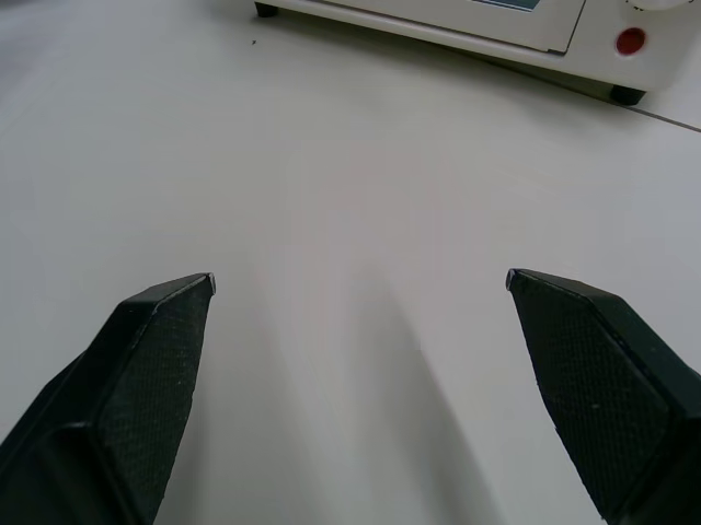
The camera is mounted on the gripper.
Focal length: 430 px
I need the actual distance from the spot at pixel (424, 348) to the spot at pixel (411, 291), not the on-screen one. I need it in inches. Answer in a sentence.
The segment joining the spot at pixel (424, 348) and the spot at pixel (411, 291) has a length of 1.0 inches.

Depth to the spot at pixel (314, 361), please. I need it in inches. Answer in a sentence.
The spot at pixel (314, 361) sits 5.6 inches from the camera.

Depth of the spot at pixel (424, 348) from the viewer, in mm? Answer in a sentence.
The distance between the lens and the spot at pixel (424, 348) is 142 millimeters.

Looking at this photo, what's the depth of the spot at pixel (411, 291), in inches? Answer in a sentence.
The spot at pixel (411, 291) has a depth from the camera of 6.3 inches.

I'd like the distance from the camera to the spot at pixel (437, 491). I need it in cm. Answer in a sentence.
The camera is separated from the spot at pixel (437, 491) by 11.4 centimeters.

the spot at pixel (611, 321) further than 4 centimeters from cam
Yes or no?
Yes.

